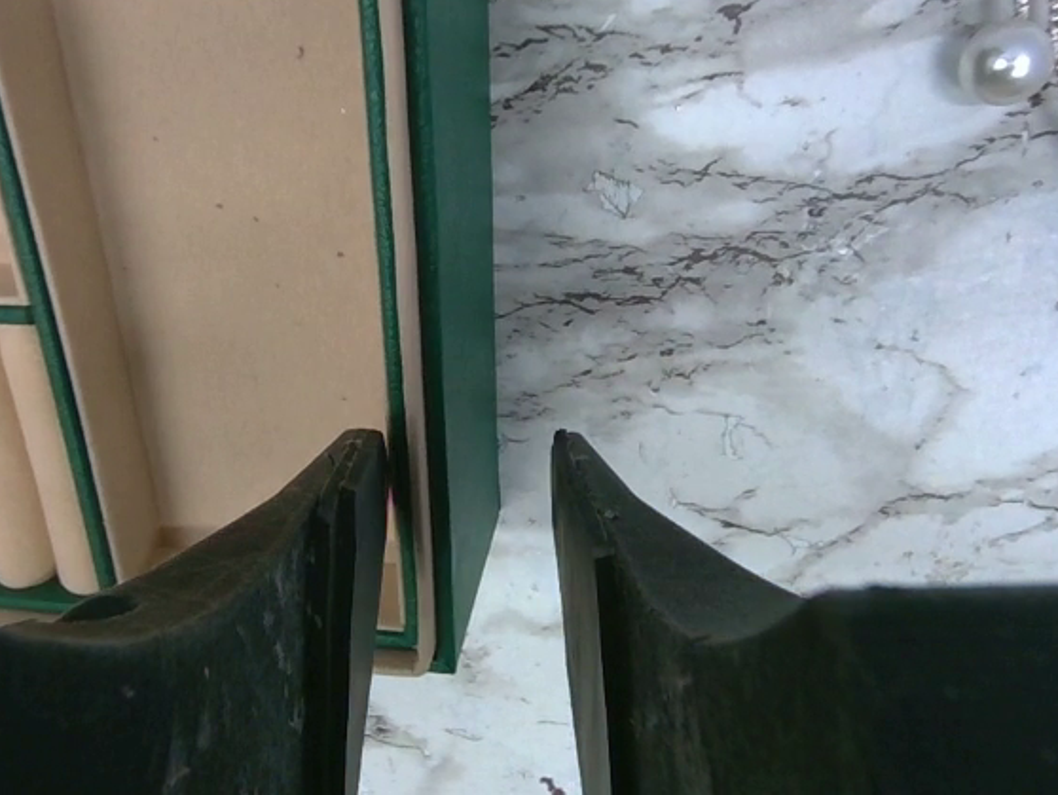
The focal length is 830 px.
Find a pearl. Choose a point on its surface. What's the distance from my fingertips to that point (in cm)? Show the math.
Where the fingertips would meet: pixel (466, 449), depth ~ 14.9 cm
Pearl: pixel (1007, 55), depth ~ 14.7 cm
Ahead = object depth - fingertip depth = 14.7 - 14.9 = -0.2 cm
Right of the fingertips ~ 9.8 cm
Down from the fingertips ~ -7.1 cm
Distance = sqrt(ahead**2 + right**2 + down**2) = sqrt((-0.2)**2 + 9.8**2 + (-7.1)**2) = 12.1 cm
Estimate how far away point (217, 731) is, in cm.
6.3
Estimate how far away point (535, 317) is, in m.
0.19
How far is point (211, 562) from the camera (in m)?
0.09
